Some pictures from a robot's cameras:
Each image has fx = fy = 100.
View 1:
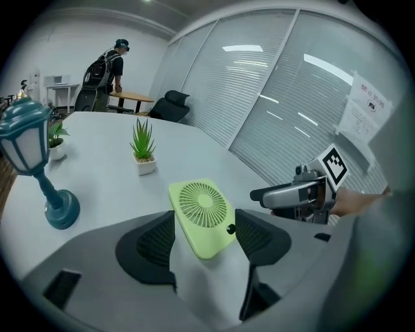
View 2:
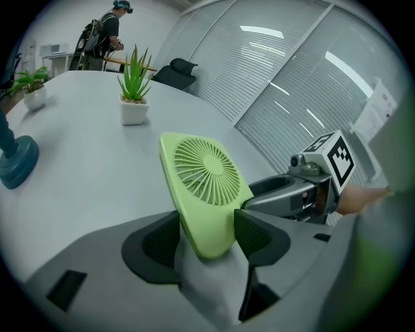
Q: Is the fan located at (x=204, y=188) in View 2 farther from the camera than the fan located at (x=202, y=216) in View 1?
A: nope
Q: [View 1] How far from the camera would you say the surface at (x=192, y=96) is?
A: approximately 104.2 centimetres
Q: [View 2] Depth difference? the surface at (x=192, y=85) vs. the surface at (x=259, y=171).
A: approximately 56.6 centimetres
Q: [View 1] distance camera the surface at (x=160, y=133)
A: approximately 47.0 centimetres
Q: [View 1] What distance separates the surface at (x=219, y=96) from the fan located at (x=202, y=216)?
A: approximately 95.3 centimetres
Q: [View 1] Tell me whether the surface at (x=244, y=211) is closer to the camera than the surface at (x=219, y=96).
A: yep
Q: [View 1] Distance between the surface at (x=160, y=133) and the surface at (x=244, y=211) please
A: approximately 51.7 centimetres
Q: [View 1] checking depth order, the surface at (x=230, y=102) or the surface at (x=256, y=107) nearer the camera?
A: the surface at (x=256, y=107)
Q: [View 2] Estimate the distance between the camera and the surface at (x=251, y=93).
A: approximately 53.9 centimetres
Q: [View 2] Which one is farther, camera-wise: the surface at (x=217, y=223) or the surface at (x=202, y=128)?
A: the surface at (x=202, y=128)
